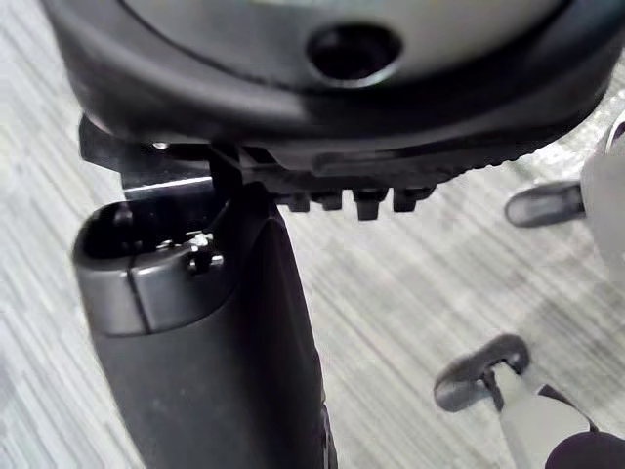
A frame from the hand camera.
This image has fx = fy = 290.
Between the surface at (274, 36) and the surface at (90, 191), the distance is 105.8 cm.
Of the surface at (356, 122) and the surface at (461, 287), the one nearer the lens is the surface at (356, 122).
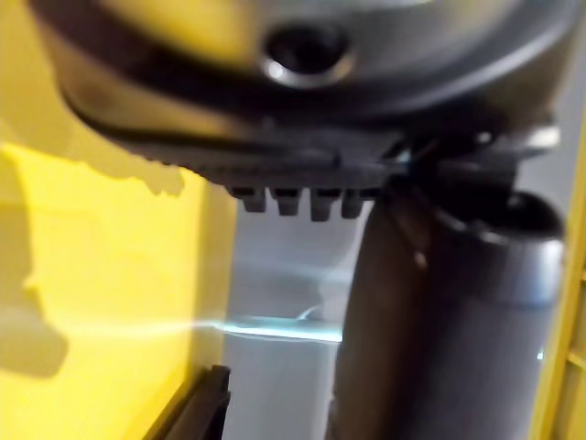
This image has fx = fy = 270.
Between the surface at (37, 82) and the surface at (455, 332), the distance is 16.7 cm.
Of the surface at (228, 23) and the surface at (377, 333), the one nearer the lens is the surface at (228, 23).
